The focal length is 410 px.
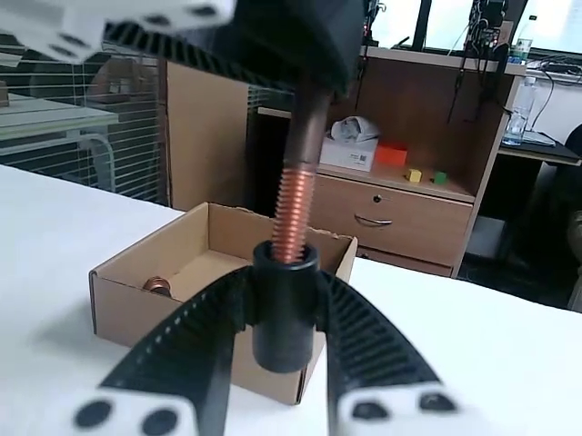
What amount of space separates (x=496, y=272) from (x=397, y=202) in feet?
3.412

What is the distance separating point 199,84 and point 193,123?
11.5 cm

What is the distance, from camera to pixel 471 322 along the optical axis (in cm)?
36.5

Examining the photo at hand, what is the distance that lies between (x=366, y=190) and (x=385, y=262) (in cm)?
23.2

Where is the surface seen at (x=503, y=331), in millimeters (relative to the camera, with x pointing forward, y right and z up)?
(357, 177, -99)

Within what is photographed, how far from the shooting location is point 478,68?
0.949m

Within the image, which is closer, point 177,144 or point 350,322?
point 350,322

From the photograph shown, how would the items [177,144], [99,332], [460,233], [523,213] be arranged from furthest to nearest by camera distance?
[523,213] > [177,144] > [460,233] > [99,332]

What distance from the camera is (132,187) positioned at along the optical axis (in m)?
1.228

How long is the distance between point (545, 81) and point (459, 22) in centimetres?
43.3

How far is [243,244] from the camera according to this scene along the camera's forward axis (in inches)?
15.97

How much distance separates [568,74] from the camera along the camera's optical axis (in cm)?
165.8

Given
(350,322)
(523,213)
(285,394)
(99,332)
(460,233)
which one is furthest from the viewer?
(523,213)

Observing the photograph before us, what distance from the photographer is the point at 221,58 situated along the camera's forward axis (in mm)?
116

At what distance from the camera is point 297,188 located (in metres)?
0.120

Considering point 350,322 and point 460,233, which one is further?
point 460,233

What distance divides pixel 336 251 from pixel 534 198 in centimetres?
159.7

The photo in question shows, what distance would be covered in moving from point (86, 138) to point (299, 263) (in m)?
1.128

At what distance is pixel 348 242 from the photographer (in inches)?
14.61

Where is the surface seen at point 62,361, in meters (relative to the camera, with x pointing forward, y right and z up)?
(0.263, -0.152, -0.092)

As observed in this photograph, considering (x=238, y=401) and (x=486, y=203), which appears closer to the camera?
(x=238, y=401)

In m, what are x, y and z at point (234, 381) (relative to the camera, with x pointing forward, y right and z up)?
(0.260, -0.041, -0.104)

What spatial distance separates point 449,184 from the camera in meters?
1.162
